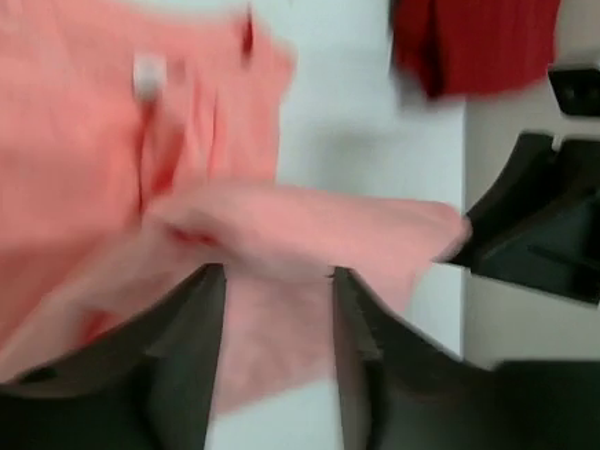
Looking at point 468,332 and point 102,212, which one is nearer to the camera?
point 102,212

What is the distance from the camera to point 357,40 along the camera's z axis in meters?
0.50

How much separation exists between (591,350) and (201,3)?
674 millimetres

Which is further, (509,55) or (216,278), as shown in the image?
(509,55)

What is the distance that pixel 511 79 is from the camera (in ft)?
2.04

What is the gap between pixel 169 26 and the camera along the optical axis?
1.062 feet

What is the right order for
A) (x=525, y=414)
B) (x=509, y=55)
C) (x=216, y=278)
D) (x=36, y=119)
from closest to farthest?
(x=525, y=414), (x=216, y=278), (x=36, y=119), (x=509, y=55)

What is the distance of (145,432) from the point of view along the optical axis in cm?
8.5

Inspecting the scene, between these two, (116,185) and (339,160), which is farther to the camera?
(339,160)

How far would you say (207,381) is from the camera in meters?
0.14

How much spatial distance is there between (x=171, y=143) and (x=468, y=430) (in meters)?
0.31

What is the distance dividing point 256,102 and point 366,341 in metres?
0.32

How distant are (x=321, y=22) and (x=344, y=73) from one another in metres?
0.05

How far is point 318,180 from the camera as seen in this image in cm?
46.8

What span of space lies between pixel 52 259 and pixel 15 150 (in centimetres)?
5.9

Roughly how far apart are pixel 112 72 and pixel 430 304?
1.706 ft

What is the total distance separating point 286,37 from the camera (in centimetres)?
41.8

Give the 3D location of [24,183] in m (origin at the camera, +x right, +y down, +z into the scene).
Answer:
(-0.134, -0.020, 0.260)

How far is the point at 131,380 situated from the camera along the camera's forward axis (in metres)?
0.08

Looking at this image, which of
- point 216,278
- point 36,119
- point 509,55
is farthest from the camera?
point 509,55

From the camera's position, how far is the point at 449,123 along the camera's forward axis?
0.70 m

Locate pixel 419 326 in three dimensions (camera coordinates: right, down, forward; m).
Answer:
(0.148, 0.127, 0.675)

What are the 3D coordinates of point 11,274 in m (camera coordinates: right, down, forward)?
(-0.141, 0.024, 0.262)
